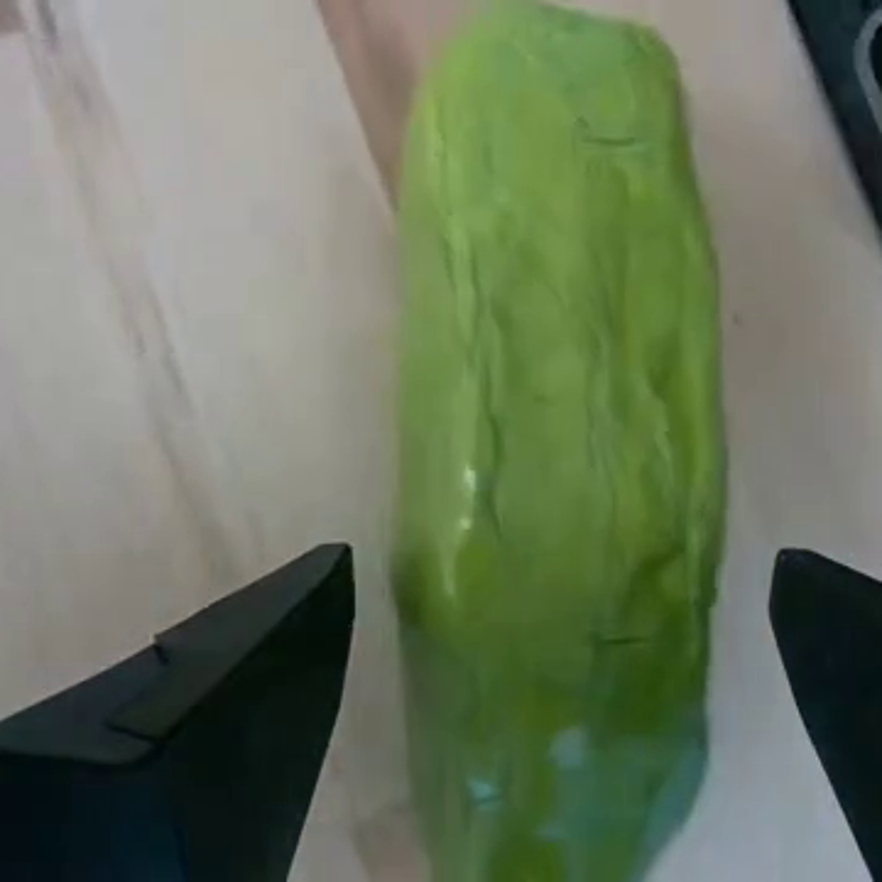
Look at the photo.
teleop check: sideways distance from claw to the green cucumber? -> 4 millimeters to the left.
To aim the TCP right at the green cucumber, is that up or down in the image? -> Up.
